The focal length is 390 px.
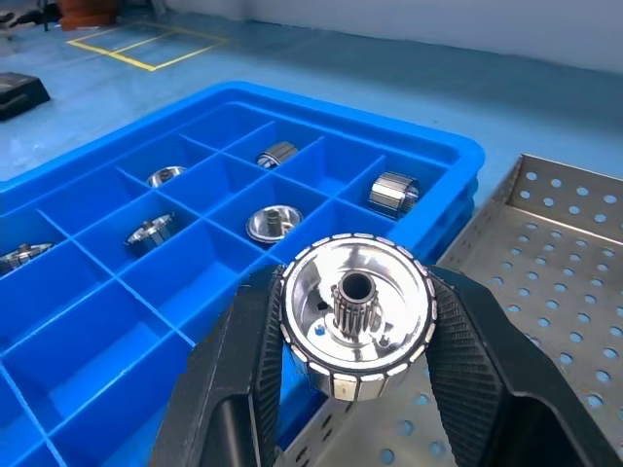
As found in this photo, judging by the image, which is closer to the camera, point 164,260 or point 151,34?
point 164,260

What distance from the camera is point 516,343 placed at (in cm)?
6.5

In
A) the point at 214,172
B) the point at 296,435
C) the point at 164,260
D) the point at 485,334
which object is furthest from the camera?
the point at 214,172

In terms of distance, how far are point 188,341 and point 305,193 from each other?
0.406 feet

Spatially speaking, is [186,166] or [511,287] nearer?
[511,287]

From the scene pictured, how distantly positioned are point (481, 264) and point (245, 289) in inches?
8.21

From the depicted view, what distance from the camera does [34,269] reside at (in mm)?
220

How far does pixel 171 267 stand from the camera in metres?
0.230

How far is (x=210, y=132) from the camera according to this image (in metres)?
0.347

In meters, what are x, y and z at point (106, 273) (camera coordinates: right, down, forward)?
(-0.113, 0.024, 0.215)

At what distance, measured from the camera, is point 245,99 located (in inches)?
13.69

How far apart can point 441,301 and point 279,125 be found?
277 mm

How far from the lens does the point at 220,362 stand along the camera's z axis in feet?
0.203

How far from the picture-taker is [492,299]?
7.6 centimetres

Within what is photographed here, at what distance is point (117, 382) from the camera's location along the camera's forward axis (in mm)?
157

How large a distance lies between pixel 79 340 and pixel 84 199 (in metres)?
0.124

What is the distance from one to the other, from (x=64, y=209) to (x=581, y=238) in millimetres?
361

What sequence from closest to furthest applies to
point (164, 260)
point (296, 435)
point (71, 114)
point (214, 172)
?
point (296, 435) → point (164, 260) → point (214, 172) → point (71, 114)

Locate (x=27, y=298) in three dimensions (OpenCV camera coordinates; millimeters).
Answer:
(-163, 39, 222)

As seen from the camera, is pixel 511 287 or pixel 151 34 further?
pixel 151 34

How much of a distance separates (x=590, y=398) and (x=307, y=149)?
223 mm

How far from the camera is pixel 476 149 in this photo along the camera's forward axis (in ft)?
0.811

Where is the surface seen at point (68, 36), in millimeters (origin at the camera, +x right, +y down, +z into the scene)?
(-528, -433, 842)
